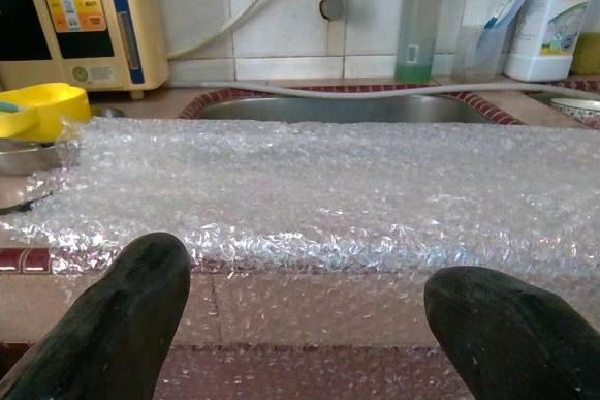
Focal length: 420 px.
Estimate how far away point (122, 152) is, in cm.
32.6
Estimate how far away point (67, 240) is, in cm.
25.9
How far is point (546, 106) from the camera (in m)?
0.538
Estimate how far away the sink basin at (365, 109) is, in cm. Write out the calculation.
Actual size ≈ 39.9 cm
Endpoints: (201, 109), (474, 109)
Apparent size = 474 − 201 = 273 px
Distance = focal length × actual size ÷ apparent size = 420 × 39.9 ÷ 273 = 61.4 cm
